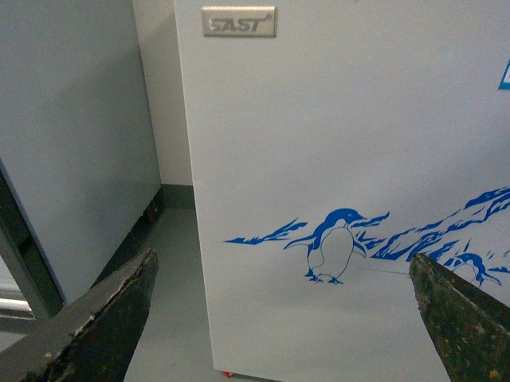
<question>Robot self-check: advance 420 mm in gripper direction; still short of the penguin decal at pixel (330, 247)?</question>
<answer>No</answer>
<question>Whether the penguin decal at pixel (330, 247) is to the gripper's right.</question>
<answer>Yes</answer>
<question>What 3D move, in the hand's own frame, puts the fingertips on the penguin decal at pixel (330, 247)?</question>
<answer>Right 89 mm, down 194 mm, forward 246 mm</answer>
